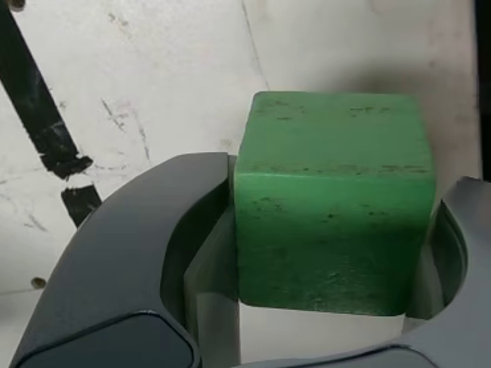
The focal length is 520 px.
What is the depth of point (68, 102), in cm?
22.6
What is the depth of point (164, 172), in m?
0.108
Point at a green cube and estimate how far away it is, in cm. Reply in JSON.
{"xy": [336, 205], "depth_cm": 9.8}
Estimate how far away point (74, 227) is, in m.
0.264
